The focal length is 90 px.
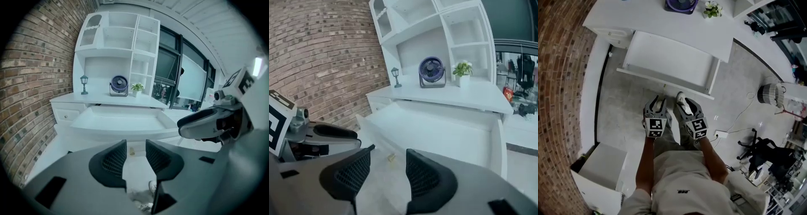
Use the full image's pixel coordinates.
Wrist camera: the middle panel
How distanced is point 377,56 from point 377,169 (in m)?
1.40

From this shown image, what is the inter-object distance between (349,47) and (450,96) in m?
1.05

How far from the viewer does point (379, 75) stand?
106.1 cm

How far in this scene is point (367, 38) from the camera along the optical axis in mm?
831

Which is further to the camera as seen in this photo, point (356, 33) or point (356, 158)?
point (356, 33)

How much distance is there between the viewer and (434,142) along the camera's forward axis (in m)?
0.32

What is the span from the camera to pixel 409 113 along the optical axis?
0.55 metres

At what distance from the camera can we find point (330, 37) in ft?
1.71

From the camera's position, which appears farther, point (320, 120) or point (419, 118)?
point (320, 120)

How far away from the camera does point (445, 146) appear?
29.3cm

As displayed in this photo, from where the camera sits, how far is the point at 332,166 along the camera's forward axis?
4.3 centimetres

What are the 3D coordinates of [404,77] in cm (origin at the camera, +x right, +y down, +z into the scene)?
(2.3, -42.3, 116.8)

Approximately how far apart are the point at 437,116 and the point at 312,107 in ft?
3.35

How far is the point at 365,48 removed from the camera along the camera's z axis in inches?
33.14

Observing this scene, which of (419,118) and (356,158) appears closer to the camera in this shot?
(356,158)

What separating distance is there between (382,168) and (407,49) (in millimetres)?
1457

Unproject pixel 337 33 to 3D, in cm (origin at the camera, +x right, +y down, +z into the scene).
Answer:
(-65.7, -79.7, 56.7)
